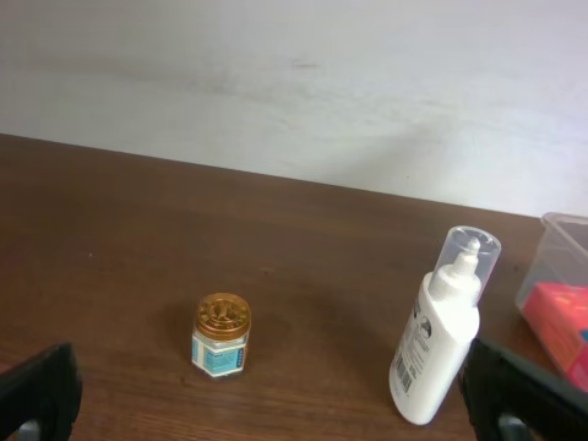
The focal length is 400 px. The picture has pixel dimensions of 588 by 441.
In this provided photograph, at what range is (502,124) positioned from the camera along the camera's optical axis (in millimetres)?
578

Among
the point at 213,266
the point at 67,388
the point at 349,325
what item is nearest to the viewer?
the point at 67,388

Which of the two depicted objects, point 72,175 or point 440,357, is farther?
point 72,175

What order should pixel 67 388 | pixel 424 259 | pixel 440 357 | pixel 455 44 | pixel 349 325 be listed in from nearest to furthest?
pixel 67 388
pixel 440 357
pixel 349 325
pixel 424 259
pixel 455 44

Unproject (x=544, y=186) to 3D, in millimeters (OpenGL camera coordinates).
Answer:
(378, 51, -615)

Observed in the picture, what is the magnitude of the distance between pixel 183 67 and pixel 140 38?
72mm

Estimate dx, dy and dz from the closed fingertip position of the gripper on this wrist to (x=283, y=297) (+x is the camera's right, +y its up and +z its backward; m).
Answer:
(-0.005, -0.040, -0.287)

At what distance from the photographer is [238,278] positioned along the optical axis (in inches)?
15.62

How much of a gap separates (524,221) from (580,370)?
34.9 centimetres

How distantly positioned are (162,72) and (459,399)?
55.5 cm

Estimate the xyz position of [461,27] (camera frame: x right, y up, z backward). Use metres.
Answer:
(0.217, 0.251, -0.524)

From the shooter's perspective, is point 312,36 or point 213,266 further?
point 312,36

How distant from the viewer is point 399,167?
62.1cm

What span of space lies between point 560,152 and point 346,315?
0.441 meters

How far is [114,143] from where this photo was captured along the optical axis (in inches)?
25.39

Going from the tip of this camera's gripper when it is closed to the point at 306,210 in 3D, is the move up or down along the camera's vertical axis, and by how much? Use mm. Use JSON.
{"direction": "up", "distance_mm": 48}

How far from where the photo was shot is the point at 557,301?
358 millimetres

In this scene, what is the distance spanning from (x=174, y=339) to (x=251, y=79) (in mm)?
402

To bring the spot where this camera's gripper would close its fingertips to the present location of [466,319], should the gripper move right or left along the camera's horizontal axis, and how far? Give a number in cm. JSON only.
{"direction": "right", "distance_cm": 10.5}

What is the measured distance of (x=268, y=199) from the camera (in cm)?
56.5

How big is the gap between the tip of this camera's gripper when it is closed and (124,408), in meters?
0.215

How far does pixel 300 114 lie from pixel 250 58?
0.107 meters

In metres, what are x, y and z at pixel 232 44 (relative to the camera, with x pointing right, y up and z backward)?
(-0.088, 0.249, -0.558)

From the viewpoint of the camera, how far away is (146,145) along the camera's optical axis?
25.24 inches

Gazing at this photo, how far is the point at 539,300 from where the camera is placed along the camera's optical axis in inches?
15.22

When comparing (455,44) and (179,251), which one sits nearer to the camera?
(179,251)

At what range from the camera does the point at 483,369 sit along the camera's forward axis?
8.9 centimetres
